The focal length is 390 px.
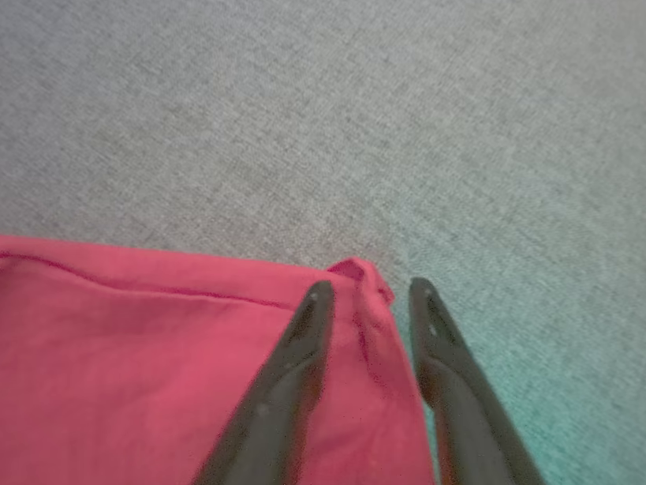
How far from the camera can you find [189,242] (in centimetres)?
11.7

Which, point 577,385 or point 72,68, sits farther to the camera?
point 72,68

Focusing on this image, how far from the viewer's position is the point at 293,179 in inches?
4.93

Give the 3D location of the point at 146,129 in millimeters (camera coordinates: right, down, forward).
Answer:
(-56, -36, 132)

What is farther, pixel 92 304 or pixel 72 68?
pixel 72 68

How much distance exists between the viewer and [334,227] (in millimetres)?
120

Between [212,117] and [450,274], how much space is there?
0.092 m

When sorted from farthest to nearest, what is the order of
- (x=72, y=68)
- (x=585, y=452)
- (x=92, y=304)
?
(x=72, y=68)
(x=92, y=304)
(x=585, y=452)

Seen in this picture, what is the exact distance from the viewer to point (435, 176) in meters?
0.128

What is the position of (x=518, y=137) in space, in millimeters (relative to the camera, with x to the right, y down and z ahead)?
(71, -38, 135)

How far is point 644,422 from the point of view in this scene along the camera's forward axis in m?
0.101

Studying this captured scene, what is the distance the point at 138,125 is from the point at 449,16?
128 mm

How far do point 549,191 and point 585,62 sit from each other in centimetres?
7.2

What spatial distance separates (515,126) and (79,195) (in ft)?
0.483

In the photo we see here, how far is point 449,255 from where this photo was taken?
118 mm

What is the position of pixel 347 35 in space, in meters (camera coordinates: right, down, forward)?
(0.009, -0.078, 0.150)

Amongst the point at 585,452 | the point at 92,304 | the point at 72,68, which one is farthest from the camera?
the point at 72,68

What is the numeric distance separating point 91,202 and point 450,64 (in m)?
0.134

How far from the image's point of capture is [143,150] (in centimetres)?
12.9

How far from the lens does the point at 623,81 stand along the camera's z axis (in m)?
0.150

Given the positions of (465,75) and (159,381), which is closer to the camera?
(159,381)

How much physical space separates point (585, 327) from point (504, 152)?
6.5cm

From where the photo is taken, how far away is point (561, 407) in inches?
4.05
